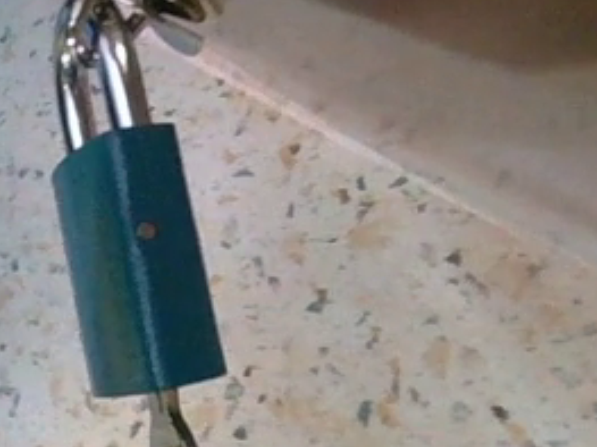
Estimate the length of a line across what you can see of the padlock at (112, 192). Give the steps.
Actual span: about 1.3 cm
Edge pixels: (57, 203), (184, 178)
Span in the image = sqrt((184 - 57)^2 + (203 - 178)^2) = 129 px
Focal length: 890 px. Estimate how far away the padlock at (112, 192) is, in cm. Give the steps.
Depth = focal length * actual span / span in the image = 890 * 1.3 / 129 = 9.0 cm
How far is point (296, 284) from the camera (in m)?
0.129
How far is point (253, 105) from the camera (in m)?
0.147
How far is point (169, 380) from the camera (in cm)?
8.0
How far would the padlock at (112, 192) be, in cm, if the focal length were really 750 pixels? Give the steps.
Depth = focal length * actual span / span in the image = 750 * 1.3 / 129 = 7.6 cm
